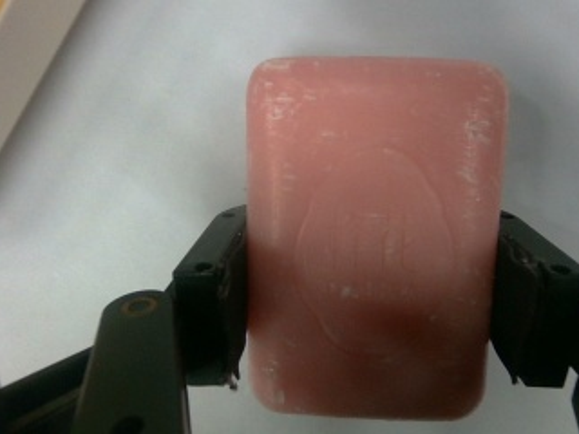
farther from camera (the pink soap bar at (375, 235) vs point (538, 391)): point (538, 391)
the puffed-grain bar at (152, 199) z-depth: can't see any puffed-grain bar
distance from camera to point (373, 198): 6.8 cm
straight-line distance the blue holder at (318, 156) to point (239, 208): blue holder not visible
